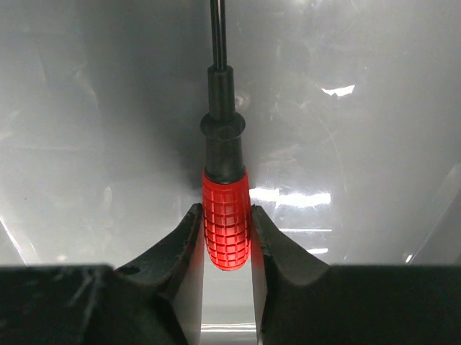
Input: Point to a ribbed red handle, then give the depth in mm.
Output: (226, 228), 139 mm
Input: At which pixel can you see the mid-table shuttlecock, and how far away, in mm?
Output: I'd need a view that shows the mid-table shuttlecock, and this one doesn't.
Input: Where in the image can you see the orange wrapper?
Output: I can't spot any orange wrapper.
